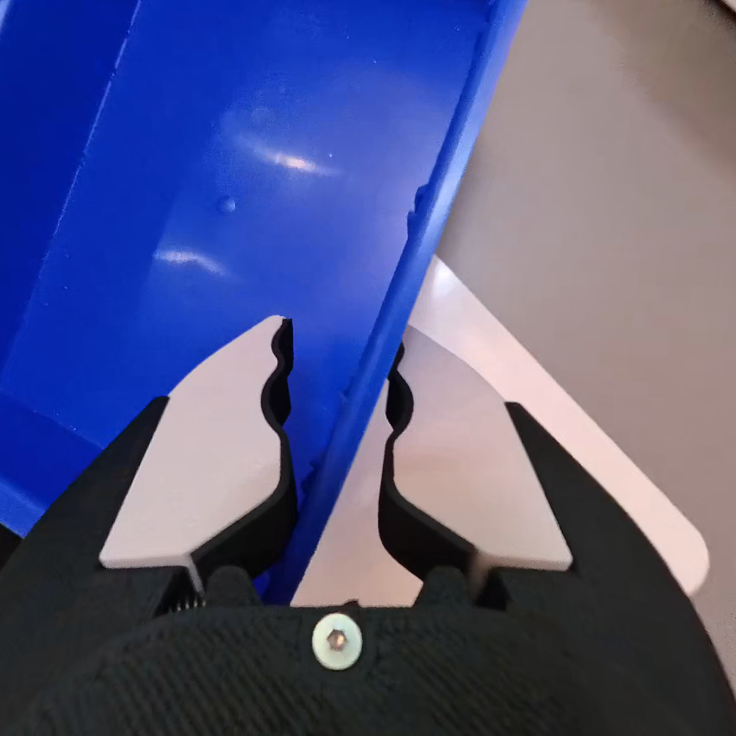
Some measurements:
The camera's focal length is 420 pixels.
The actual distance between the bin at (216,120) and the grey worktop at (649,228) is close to 240mm.
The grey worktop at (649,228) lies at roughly 248mm from the camera.
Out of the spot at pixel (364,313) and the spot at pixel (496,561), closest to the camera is the spot at pixel (496,561).
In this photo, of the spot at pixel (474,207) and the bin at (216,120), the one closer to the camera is the bin at (216,120).
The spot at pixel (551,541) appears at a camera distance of 69mm.
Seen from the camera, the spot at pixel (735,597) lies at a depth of 236mm.
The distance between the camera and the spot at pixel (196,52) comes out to 185mm.
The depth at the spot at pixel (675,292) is 245mm.
